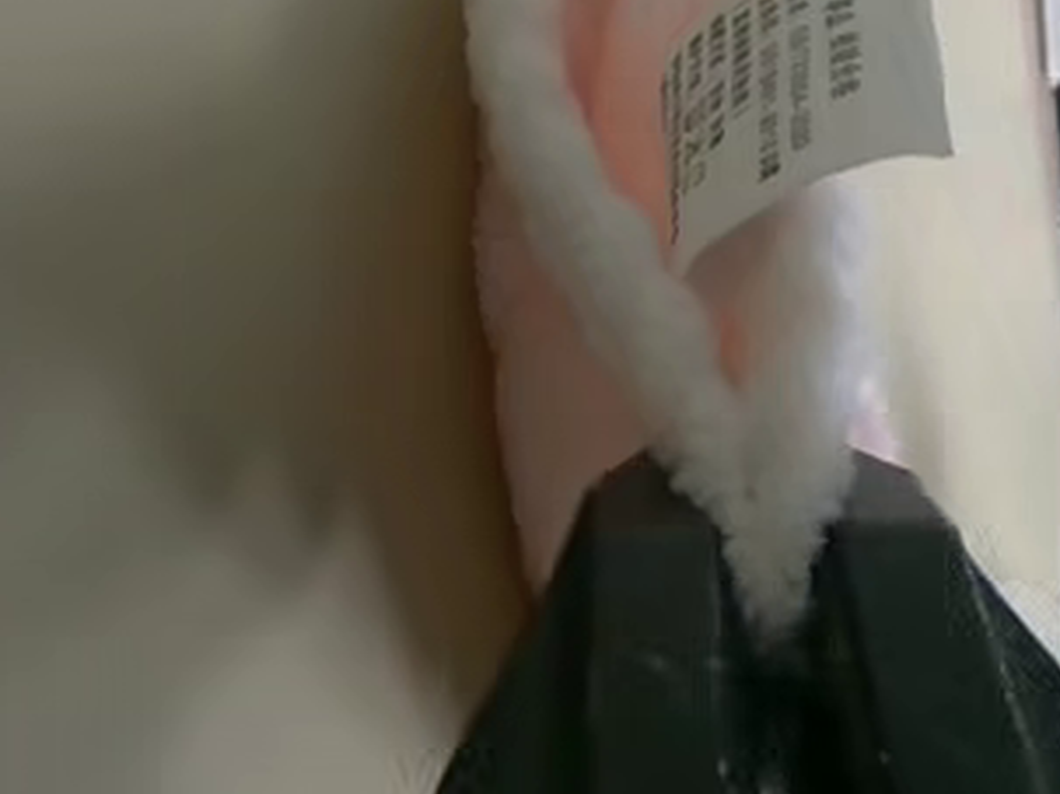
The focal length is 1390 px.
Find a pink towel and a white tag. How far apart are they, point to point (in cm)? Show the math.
Pink towel: at (610, 218), depth ≈ 9.3 cm
White tag: at (802, 96), depth ≈ 9.7 cm
Difference in the image plane ≈ 1.6 cm
Depth difference = 9.7 − 9.3 = 0.4 cm
Straight-line distance = √(difference in the image plane² + depth difference²) = √(1.6² + 0.4²) = 1.6 cm
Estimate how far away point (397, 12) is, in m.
0.105
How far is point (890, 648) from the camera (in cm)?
6.8
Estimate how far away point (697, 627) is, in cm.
6.8
